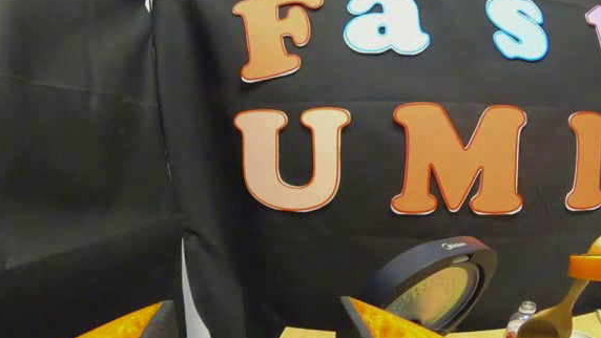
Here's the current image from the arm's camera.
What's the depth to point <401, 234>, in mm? ~841mm
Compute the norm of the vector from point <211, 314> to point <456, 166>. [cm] ~94.6cm
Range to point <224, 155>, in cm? ~98.3cm
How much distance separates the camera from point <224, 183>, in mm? ~1001mm
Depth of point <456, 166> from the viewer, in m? ~0.790m
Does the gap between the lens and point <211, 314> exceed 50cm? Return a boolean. true
